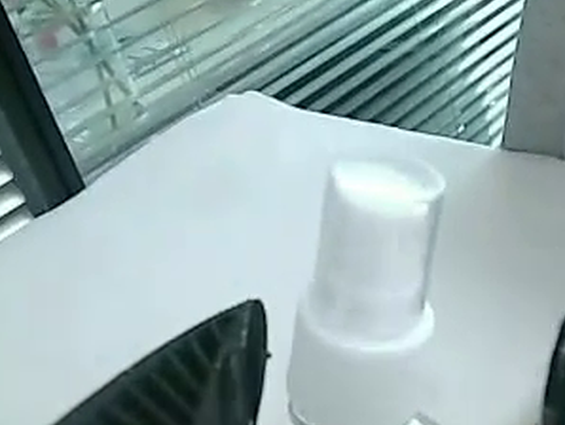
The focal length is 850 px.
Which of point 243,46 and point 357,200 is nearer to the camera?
point 357,200

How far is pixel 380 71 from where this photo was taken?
0.979 m

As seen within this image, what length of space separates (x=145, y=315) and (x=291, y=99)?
429 millimetres

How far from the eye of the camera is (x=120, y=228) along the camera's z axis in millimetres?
653

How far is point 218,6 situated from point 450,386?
52.4 cm

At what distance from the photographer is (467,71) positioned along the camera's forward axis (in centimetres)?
106.1

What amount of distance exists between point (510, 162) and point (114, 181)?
1.101 ft

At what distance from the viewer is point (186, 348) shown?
118mm

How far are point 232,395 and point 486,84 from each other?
3.353ft

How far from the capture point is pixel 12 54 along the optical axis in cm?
66.3

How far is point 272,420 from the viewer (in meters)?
0.435

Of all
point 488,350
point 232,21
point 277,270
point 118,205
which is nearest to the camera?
point 488,350

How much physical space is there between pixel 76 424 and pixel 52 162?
2.072 ft

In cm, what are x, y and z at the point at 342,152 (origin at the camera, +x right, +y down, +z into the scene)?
(4.5, -4.5, 64.6)

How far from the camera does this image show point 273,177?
646mm

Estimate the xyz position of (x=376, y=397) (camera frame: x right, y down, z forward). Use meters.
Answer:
(0.015, 0.029, 0.135)

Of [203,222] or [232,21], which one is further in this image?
[232,21]

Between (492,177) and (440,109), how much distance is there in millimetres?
513

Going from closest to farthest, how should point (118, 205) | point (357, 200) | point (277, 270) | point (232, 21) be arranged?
point (357, 200), point (277, 270), point (118, 205), point (232, 21)

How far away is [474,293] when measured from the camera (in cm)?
46.6

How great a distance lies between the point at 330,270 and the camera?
13.0 cm

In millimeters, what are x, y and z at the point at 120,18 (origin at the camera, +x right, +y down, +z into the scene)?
(-144, -173, 766)

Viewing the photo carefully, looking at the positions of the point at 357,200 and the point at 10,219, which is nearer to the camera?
the point at 357,200
